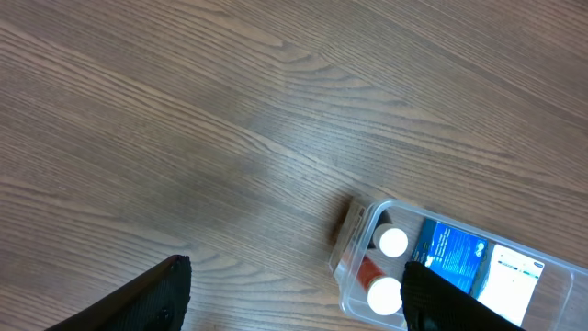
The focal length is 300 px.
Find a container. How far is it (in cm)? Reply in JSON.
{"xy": [558, 304], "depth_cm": 46.6}
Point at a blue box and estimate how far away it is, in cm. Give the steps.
Position in the image: (450, 251)
Edges: (418, 242), (478, 267)
Apparent size = sqrt((478 - 418)**2 + (267 - 242)**2) = 65 px
Physical size ~ 8.7 cm
Distance = focal length * physical size / apparent size = 300 * 8.7 / 65 = 40.2 cm
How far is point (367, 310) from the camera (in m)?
0.34
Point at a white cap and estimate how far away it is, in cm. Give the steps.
Position in the image: (392, 240)
Edges: (382, 252), (403, 231)
Apparent size = sqrt((403 - 382)**2 + (252 - 231)**2) = 30 px
Physical size ~ 2.9 cm
Distance = focal length * physical size / apparent size = 300 * 2.9 / 30 = 29.0 cm
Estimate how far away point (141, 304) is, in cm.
6.9
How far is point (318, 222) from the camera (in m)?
0.40
